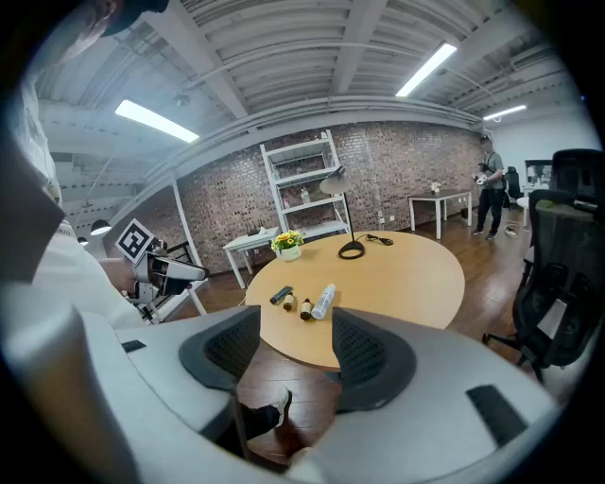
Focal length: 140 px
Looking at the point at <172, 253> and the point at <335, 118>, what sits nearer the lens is the point at <335, 118>.
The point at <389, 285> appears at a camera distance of 43 centimeters.
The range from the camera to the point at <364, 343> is 6 centimeters.
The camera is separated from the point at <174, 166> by 235 centimeters.
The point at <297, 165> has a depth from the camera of 245 centimeters.
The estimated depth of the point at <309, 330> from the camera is 36 centimeters.
